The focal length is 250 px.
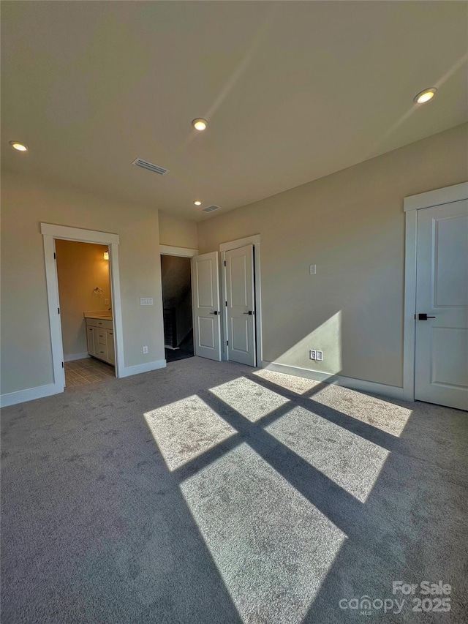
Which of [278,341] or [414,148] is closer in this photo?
[414,148]

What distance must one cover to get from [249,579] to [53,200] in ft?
13.8

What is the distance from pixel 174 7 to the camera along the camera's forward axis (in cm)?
134

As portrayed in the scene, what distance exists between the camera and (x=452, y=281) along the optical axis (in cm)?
247

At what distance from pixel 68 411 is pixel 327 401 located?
2925 mm

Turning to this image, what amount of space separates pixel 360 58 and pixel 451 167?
1.53 meters

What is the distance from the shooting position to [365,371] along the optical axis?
306 centimetres

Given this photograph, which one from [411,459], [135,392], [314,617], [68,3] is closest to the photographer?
[314,617]

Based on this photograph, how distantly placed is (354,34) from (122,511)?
3162 millimetres

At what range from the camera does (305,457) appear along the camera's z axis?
1873 millimetres

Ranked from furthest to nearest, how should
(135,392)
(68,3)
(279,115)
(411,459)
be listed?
1. (135,392)
2. (279,115)
3. (411,459)
4. (68,3)

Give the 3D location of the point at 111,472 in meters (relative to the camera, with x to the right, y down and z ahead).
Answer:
(-0.88, 1.15, 1.79)

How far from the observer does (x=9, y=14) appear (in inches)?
52.7

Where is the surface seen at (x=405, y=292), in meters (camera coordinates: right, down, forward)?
(1.87, -0.21, 2.71)

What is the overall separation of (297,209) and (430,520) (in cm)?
344

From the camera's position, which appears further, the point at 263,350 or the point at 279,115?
the point at 263,350

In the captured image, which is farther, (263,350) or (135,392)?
(263,350)

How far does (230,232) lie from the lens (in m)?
4.54

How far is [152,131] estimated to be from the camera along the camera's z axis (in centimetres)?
228

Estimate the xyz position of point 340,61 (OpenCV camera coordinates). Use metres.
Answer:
(0.71, -1.68, 1.66)

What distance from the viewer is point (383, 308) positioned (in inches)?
113

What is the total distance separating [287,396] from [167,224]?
3.68 meters

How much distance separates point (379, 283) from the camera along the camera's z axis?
289cm
